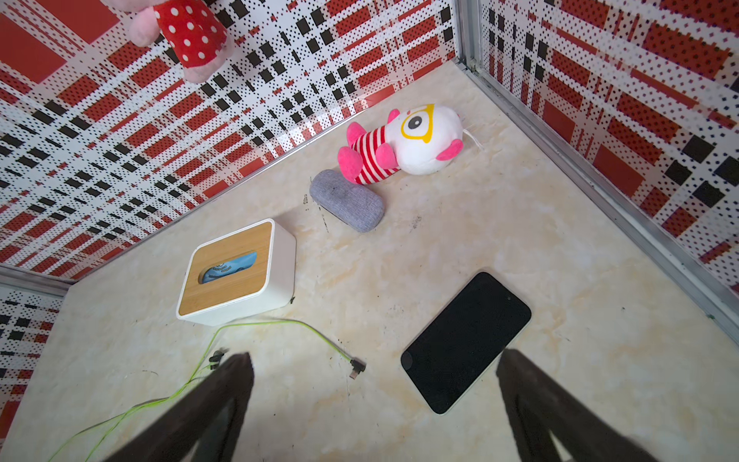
Prompt: i need the depth for point (354,116)
Reply in plain English.
Response: Roughly 62.0 centimeters from the viewpoint.

Prompt: Tell me the distance from the viewpoint to point (67,99). Reply in plain English.
Response: It's 44.7 centimeters away.

Prompt: Between point (261,126) and point (659,368), how far is it? Reply in plain English.
Response: Around 70.2 centimeters, point to point.

Prompt: At what distance from the camera does point (227,193) appear? Reply in plain English.
Response: The depth is 62.6 centimeters.

Prompt: Give me the depth of point (659,368). Reply in plain English.
Response: 22.8 centimeters.

Prompt: Find the depth of point (131,84). Reply in plain English.
Response: It's about 46.0 centimeters away.

